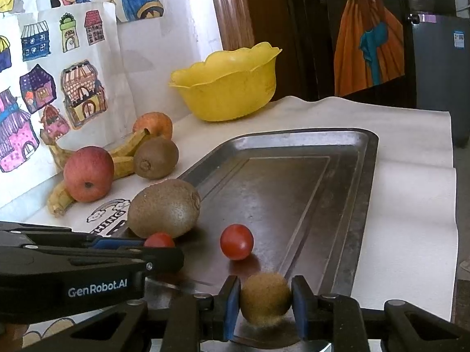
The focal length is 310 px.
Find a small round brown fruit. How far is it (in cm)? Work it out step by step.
Pixel: (263, 297)
Opposite edges: (265, 272), (265, 328)
Apparent size = 328 - 272 = 56 px
Actual size: about 2.5 cm
Depth = focal length * actual size / apparent size = 310 * 2.5 / 56 = 13.8 cm
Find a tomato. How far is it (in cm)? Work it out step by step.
Pixel: (237, 241)
Opposite edges: (224, 229), (249, 255)
Apparent size = sqrt((249 - 224)^2 + (255 - 229)^2) = 36 px
Actual size: about 2.5 cm
Depth = focal length * actual size / apparent size = 310 * 2.5 / 36 = 21.5 cm
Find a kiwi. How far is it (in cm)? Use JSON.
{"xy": [165, 208], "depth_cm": 22.6}
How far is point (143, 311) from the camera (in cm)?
8.4
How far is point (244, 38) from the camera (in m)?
0.563
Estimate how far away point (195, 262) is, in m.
0.222
